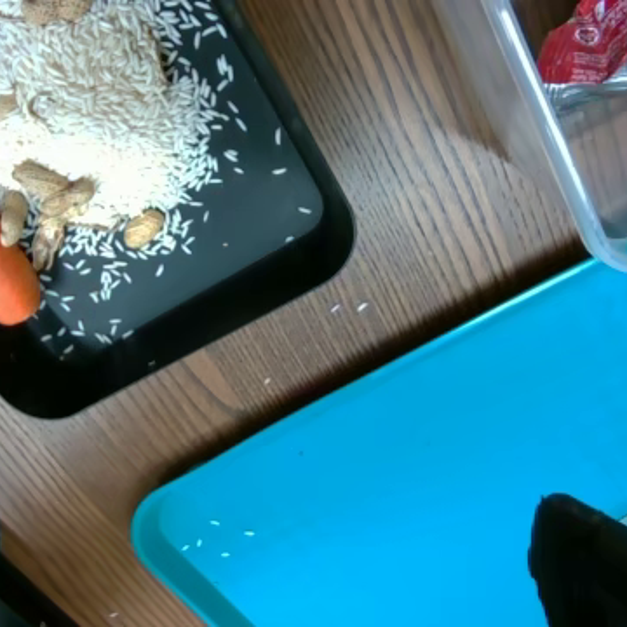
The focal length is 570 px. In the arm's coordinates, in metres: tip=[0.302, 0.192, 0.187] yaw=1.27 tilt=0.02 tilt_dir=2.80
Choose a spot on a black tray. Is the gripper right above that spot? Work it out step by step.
Black tray: at (269, 249)
Where the gripper would land: (263, 212)
Offset right in the image ≈ 0.003 m
Offset up in the image ≈ -0.019 m
Image right, in the arm's axes = (cos(yaw), sin(yaw)) = (cos(1.27), sin(1.27)) = (0.296, 0.955)
Image up, in the arm's axes = (-sin(yaw), cos(yaw)) = (-0.955, 0.296)
Move = offset right × image right + offset up × image up = 0.003 × (0.296, 0.955) + (-0.019) × (-0.955, 0.296) = (0.019, -0.003) m
New position = tip + move = (0.302, 0.192) + (0.019, -0.003) = (0.321, 0.189) m
Length of the move = √(0.019² + (-0.003)²) = 0.019 m
Lined up (within 0.02 m)? 0.019 < 0.02, so yes
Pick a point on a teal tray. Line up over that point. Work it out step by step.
Teal tray: at (620, 392)
Where the gripper would land: (263, 212)
Offset right in the image ≈ 0.198 m
Offset up in the image ≈ -0.099 m
Image right, in the arm's axes = (cos(yaw), sin(yaw)) = (cos(1.27), sin(1.27)) = (0.296, 0.955)
Image up, in the arm's axes = (-sin(yaw), cos(yaw)) = (-0.955, 0.296)
Move = offset right × image right + offset up × image up = 0.198 × (0.296, 0.955) + (-0.099) × (-0.955, 0.296) = (0.153, 0.160) m
New position = tip + move = (0.302, 0.192) + (0.153, 0.160) = (0.455, 0.352) m
Length of the move = √(0.153² + 0.160²) = 0.221 m
Lined up before the move (within 0.02 m)? 0.221 ≥ 0.02, so no
